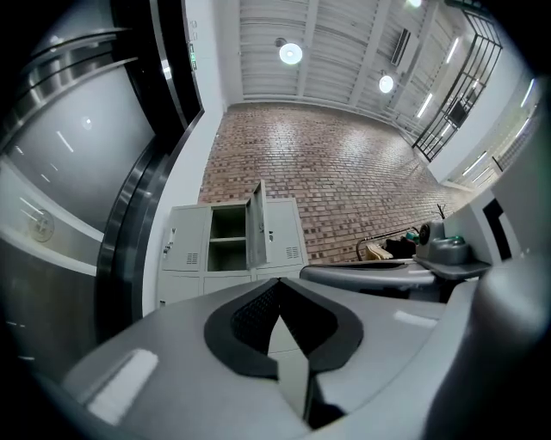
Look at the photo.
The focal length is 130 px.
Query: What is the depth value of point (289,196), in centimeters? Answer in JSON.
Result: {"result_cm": 143.9}
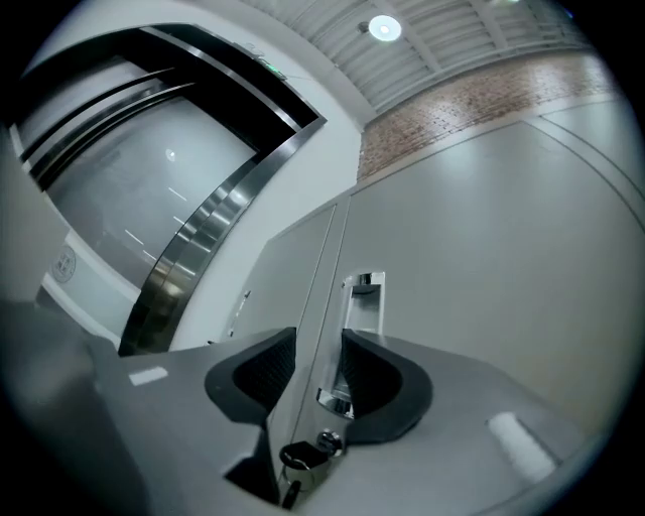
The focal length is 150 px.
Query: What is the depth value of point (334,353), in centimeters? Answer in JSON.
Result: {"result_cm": 11.2}
